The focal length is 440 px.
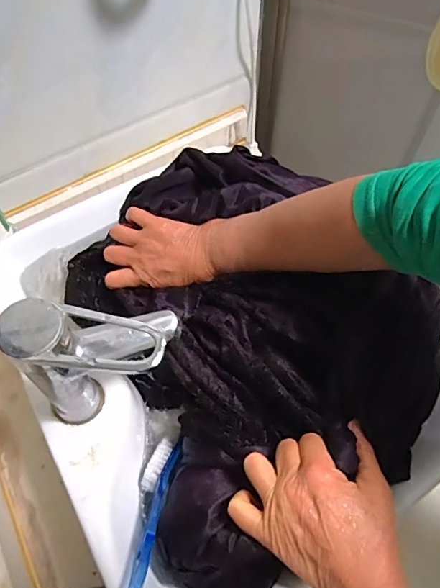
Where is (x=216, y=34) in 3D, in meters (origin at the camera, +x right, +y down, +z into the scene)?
(-0.005, -0.374, 0.624)

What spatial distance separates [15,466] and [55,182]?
0.386 m

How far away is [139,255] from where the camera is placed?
511mm

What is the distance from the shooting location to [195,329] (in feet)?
1.551

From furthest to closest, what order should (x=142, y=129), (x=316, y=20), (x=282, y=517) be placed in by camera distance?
(x=316, y=20) > (x=142, y=129) > (x=282, y=517)

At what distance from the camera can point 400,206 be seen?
302 millimetres

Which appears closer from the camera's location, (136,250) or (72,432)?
(72,432)

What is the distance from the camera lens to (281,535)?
1.100ft

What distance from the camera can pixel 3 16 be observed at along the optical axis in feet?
1.457

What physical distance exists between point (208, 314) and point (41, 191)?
13.45 inches

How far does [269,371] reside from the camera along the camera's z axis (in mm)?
425

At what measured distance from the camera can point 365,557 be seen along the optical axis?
0.312 meters

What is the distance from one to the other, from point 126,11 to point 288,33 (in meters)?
0.440

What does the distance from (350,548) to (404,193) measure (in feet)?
0.816

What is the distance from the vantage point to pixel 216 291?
0.498 m

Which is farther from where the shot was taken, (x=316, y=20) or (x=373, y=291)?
(x=316, y=20)

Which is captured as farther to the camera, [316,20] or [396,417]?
[316,20]

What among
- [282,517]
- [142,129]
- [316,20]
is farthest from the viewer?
[316,20]

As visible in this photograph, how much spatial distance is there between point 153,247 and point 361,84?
768 millimetres

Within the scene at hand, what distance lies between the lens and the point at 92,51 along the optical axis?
0.527 m

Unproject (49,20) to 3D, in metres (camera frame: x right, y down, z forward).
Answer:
(-0.186, -0.298, 0.472)

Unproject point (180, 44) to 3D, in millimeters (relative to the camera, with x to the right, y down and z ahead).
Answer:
(-56, -347, 604)

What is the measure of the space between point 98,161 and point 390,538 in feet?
1.949
